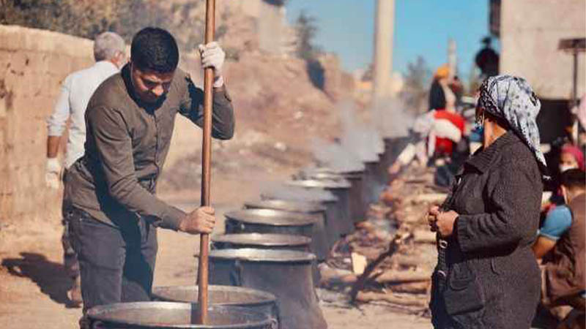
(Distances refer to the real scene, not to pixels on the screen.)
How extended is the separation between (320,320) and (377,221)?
11.5 meters

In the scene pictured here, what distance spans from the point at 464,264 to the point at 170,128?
309cm

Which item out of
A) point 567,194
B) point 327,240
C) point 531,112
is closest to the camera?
point 531,112

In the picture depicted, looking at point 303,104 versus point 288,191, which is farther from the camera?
point 303,104

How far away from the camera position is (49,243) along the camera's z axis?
61.4 ft

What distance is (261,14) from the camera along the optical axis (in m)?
73.5

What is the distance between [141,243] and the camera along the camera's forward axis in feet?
32.9

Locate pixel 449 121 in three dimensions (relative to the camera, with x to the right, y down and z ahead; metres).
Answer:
(1.69, -0.46, 21.35)

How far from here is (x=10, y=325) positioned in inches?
509

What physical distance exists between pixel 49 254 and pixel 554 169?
4601mm

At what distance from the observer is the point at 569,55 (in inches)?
963

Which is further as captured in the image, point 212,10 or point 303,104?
point 303,104

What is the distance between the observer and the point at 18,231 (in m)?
19.0

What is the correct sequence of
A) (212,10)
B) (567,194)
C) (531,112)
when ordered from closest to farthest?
(531,112) < (212,10) < (567,194)

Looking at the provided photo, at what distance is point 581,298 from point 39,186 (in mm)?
9197

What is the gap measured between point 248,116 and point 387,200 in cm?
3510

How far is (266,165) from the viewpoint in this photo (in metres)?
43.9

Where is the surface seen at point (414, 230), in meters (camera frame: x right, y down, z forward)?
(1.01, 0.55, 16.47)

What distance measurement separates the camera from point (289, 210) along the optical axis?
14.3 m

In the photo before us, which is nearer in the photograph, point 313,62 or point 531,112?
point 531,112

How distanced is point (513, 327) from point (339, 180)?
40.2ft

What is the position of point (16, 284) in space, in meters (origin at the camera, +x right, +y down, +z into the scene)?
(-2.15, 0.94, 15.36)

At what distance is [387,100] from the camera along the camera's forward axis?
67241mm
